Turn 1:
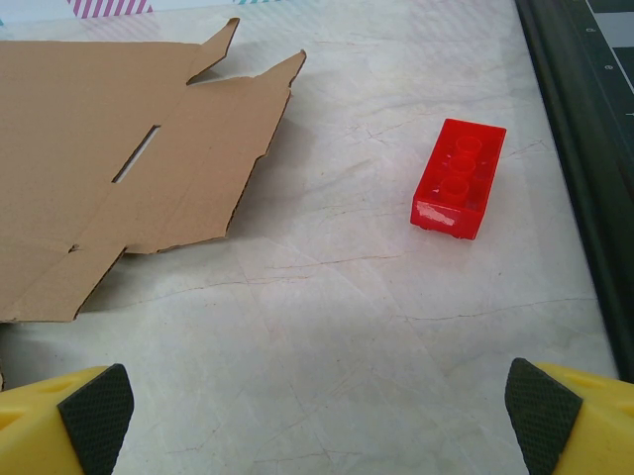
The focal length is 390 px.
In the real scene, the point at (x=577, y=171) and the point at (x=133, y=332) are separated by 22.9 cm, point to point.
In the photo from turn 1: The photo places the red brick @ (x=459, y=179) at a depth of 18.4 cm.
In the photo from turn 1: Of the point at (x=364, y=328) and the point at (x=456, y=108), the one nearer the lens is the point at (x=364, y=328).
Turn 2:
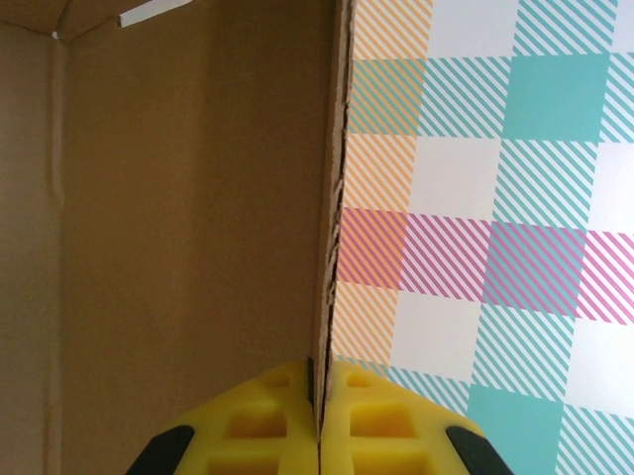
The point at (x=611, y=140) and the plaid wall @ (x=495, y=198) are 11.8 cm apart.
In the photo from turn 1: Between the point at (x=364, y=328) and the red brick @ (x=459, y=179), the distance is 8.3 cm.
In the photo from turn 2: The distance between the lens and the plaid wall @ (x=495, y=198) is 40.9 cm.
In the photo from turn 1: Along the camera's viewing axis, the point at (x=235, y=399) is 15.6 cm out.
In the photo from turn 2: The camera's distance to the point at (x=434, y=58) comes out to 43.1 cm.
